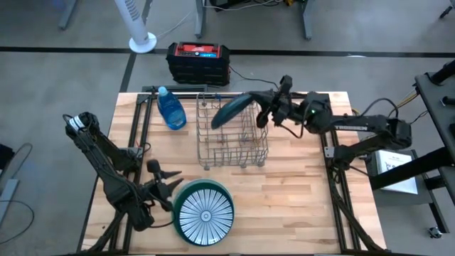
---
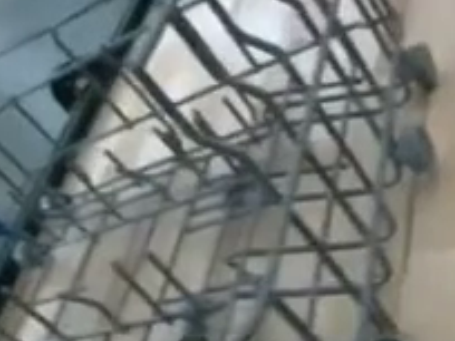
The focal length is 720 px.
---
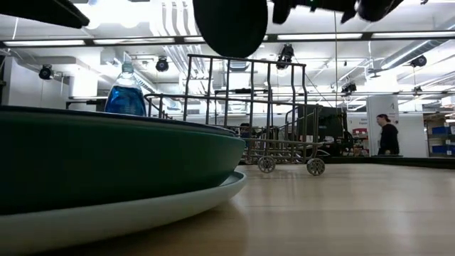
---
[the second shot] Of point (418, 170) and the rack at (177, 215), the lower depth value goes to point (418, 170).
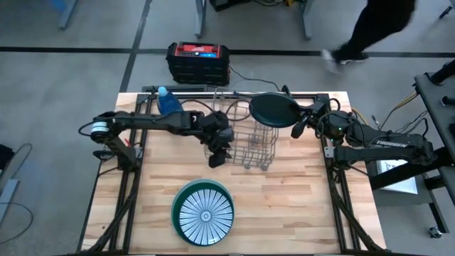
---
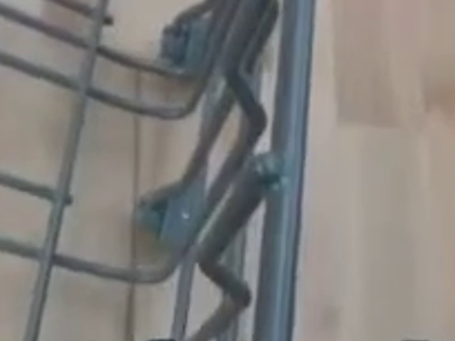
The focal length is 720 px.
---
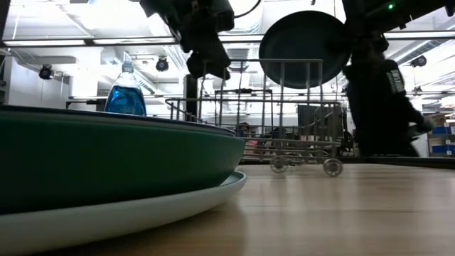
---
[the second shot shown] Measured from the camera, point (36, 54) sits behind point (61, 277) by 3208 mm.
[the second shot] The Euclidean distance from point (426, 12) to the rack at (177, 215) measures 223 mm.
